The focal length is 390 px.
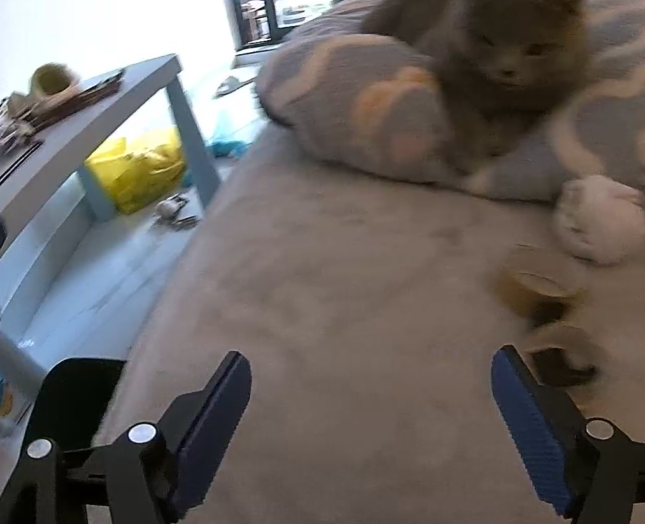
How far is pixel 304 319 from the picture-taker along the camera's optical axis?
21.0cm

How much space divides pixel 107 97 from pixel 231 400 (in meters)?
0.74

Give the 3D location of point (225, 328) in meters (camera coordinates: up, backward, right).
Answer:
(-0.038, -0.215, -0.055)

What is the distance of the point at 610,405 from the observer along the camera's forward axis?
14.6cm

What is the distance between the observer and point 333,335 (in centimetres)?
20.1

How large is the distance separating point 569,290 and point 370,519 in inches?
6.21

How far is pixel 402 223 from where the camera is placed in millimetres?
263

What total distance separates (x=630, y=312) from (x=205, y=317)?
261 mm

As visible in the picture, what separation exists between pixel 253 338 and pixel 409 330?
83 millimetres

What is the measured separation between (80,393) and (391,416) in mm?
479

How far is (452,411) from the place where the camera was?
6.42 inches

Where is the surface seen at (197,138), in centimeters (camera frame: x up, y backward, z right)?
(29.8, -89.8, -31.3)

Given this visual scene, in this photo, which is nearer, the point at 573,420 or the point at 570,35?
the point at 573,420

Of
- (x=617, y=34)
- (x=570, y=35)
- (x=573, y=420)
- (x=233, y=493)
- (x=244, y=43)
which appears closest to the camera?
(x=573, y=420)

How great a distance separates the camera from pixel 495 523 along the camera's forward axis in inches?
4.75

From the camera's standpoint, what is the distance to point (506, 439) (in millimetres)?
148

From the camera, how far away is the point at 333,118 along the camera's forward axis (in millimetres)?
265

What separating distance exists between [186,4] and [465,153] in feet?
6.35

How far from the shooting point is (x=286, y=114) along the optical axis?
0.28 metres

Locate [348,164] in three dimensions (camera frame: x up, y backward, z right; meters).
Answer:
(0.078, -0.306, 0.020)

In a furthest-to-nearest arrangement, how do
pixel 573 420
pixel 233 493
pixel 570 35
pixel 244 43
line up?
pixel 244 43 > pixel 570 35 > pixel 233 493 > pixel 573 420

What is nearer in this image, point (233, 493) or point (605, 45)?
point (233, 493)
